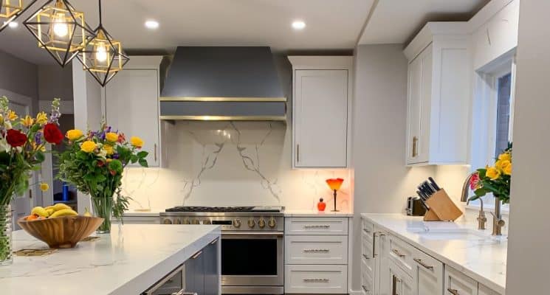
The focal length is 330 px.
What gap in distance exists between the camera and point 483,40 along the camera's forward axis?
227cm

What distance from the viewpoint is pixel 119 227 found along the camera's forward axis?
1889 millimetres

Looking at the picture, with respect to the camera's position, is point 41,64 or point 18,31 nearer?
point 18,31

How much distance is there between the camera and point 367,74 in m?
3.12

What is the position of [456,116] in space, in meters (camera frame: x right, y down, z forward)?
(1.37, -0.24, 2.51)

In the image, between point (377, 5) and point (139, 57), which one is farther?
point (139, 57)

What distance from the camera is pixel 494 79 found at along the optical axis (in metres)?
2.39

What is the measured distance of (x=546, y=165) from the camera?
23.6 inches

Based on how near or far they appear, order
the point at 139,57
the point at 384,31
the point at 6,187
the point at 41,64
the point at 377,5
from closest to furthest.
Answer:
1. the point at 6,187
2. the point at 377,5
3. the point at 384,31
4. the point at 139,57
5. the point at 41,64

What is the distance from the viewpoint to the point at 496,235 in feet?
6.22

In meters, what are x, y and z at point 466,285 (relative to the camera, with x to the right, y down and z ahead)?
(0.76, 0.55, 1.31)

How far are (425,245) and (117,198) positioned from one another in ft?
5.26

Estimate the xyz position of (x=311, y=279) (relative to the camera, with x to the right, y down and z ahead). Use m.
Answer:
(0.36, 1.30, 3.26)

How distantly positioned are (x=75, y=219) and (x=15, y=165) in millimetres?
336

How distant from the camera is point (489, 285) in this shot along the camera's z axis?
3.75 ft

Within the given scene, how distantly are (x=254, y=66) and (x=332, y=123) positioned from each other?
97 cm

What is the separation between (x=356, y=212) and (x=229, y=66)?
6.15 feet

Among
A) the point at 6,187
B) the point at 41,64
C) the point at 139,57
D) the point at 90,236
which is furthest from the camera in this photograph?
the point at 41,64

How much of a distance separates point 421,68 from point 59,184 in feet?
17.7

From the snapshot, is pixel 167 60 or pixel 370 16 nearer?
pixel 370 16

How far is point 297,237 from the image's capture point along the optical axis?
3.24 m

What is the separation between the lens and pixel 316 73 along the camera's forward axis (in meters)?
3.38

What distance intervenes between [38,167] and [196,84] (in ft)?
7.10
